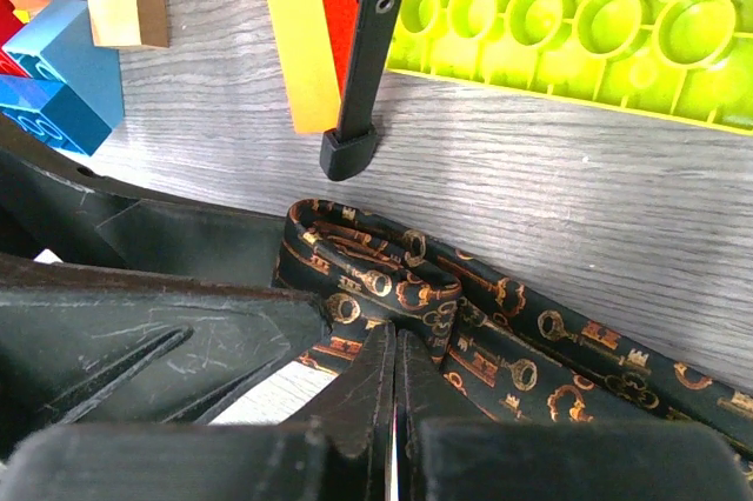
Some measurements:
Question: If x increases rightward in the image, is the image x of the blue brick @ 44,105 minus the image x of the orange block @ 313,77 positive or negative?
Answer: negative

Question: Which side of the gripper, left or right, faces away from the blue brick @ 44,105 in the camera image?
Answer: right

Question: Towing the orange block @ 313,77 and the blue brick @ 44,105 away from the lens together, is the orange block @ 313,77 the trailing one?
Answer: yes

